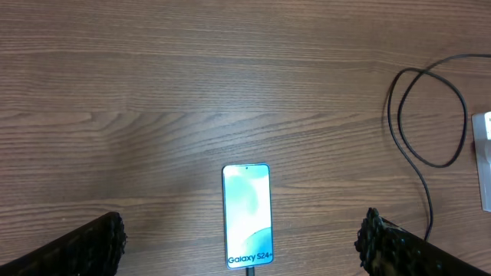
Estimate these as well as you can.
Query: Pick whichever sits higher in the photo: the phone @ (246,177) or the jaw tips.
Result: The phone @ (246,177) is higher in the photo.
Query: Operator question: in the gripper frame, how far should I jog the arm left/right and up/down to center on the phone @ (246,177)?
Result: Right by 1 millimeter and down by 155 millimeters.
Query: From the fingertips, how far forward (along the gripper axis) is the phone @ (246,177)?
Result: About 255 millimeters.
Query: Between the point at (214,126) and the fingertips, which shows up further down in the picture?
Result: In the picture, the fingertips appear further down.
